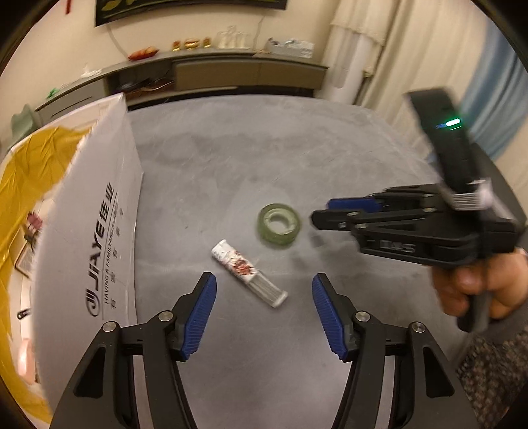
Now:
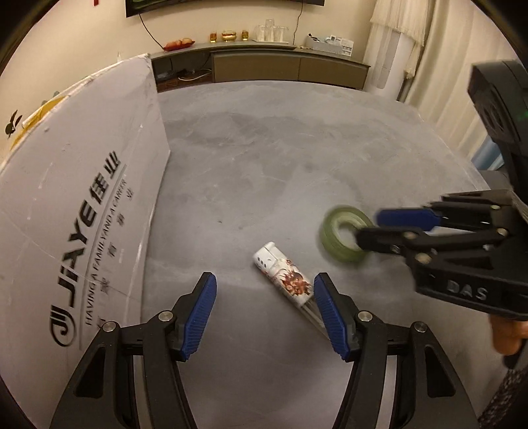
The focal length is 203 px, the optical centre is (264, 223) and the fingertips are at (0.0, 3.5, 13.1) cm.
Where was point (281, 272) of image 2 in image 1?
[231, 260]
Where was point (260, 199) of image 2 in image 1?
[216, 208]
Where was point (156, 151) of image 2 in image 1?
[134, 176]
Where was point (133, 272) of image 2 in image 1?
[128, 268]
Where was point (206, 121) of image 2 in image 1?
[170, 143]
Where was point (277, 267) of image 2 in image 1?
[228, 257]
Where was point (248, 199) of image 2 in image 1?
[206, 209]
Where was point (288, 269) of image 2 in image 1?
[236, 257]
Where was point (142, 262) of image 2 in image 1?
[132, 261]
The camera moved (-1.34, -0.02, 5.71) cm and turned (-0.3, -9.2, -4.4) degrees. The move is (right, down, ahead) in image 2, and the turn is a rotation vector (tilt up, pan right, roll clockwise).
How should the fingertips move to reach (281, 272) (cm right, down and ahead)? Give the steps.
In image 1: (231, 260)
Lens distortion: small
Corrected for the turn = (231, 260) rotated by (0.3, 9.2, 4.4) degrees = (261, 257)
Disparity in x = 261 − 281 = -20 px
Pixels from centre = 261 − 264 = -3 px
Depth = (focal length × move right − pixels from centre × move ahead) ÷ disparity = (203 × (-1.34) − (-3) × 5.71) ÷ (-20) = (-272.02 − (-17.13)) ÷ (-20) = -254.89 ÷ (-20) = 12.7 cm
Right of the camera = (x − centre x) × depth ÷ focal length = (281 − 264) × 12.7 ÷ 203 = 1.1 cm
Down from the camera = (y − centre y) × depth ÷ focal length = (272 − 223) × 12.7 ÷ 203 = 3.1 cm
From the fingertips = (right, down, depth) − fingertips = (1.1, 3.1, 12.7) − (0.0, 3.5, 13.1) = (1.1, -0.4, -0.4) cm
Would closing now pinch that exact spot? yes
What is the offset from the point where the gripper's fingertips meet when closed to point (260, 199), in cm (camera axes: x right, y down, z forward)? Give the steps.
In image 1: (216, 208)
Lens distortion: small
Corrected for the turn = (216, 208) rotated by (0.3, 9.2, 4.4) degrees = (251, 205)
Disparity in x = 251 − 260 = -9 px, too small to triangulate
Estimated depth ≈ 17.5 cm
Right of the camera = (x − centre x) × depth ÷ focal length = (260 − 264) × 17.5 ÷ 203 = -0.3 cm
Down from the camera = (y − centre y) × depth ÷ focal length = (199 − 223) × 17.5 ÷ 203 = -2.1 cm
From the fingertips = (right, down, depth) − fingertips = (-0.3, -2.1, 17.5) − (0.0, 3.5, 13.1) = (-0.3, -5.6, 4.4) cm
Would closing now pinch that exact spot? no
